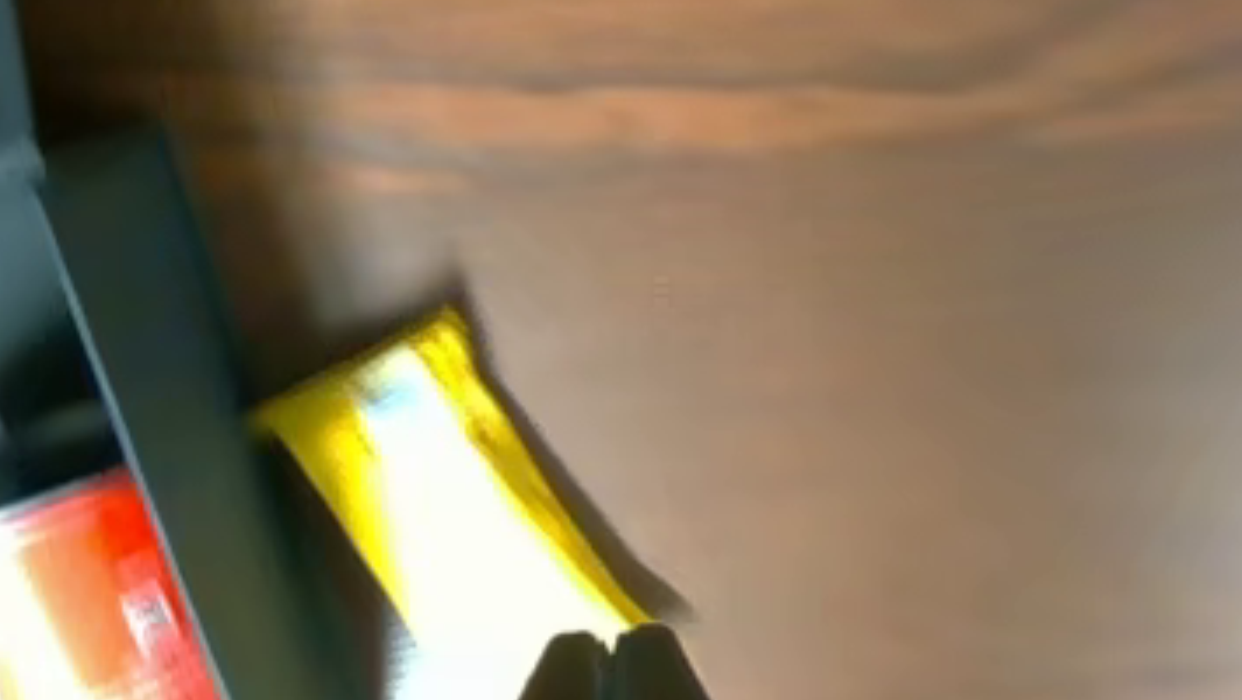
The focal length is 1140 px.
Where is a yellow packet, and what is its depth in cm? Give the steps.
Location: (400, 435)
Edge pixels: (370, 564), (533, 463)
Size in pixels = √((533 − 370)² + (564 − 463)²) = 192 px
Actual size ≈ 4.7 cm
Depth = focal length × actual size / size in pixels = 1140 × 4.7 / 192 = 27.9 cm
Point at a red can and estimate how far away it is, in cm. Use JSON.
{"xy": [33, 582], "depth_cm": 21.5}
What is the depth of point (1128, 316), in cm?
30.5
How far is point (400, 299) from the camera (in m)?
0.280
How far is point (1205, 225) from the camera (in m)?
0.300
